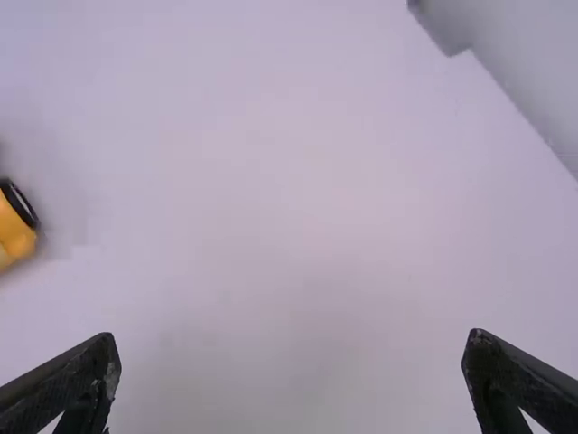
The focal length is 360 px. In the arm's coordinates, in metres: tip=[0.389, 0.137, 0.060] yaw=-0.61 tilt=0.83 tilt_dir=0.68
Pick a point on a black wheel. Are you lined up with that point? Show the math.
Black wheel: at (18, 201)
Where the gripper would land if lowered straight down: (238, 348)
Error right in the image ≈ -0.105 m
Error up in the image ≈ 0.062 m
Image right, in the arm's axes = (cos(yaw), sin(yaw)) = (cos(-0.61), sin(-0.61)) = (0.820, -0.573)
Image up, in the arm's axes = (-sin(yaw), cos(yaw)) = (0.573, 0.820)
Move = error right * image right + error up * image up = -0.105 * (0.820, -0.573) + 0.062 * (0.573, 0.820) = (-0.051, 0.111) m
Goal = tip + move = (0.389, 0.137) + (-0.051, 0.111) = (0.338, 0.248) m
Distance to move = sqrt((-0.051)^2 + 0.111^2) = 0.122 m
Lined up (within 0.02 m)? 0.122 >= 0.02, so no
